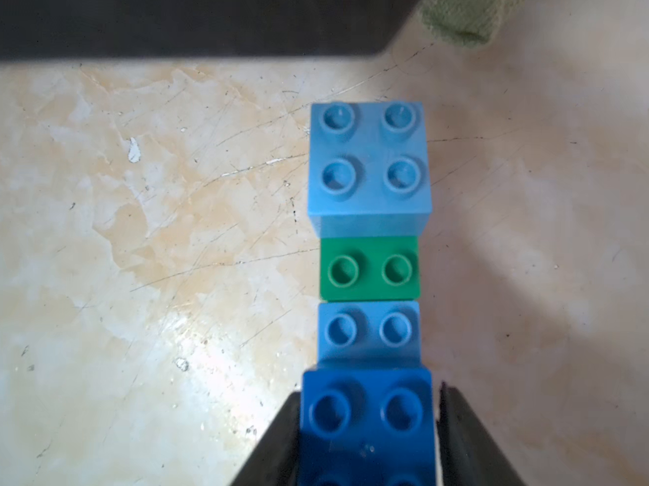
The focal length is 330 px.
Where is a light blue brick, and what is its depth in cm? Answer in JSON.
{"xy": [365, 330], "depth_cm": 9.4}
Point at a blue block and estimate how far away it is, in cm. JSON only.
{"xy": [368, 178], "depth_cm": 8.8}
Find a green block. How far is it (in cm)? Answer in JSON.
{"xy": [368, 266], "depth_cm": 9.9}
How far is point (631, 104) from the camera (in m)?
0.197
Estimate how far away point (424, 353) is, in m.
0.175
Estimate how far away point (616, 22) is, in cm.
21.0
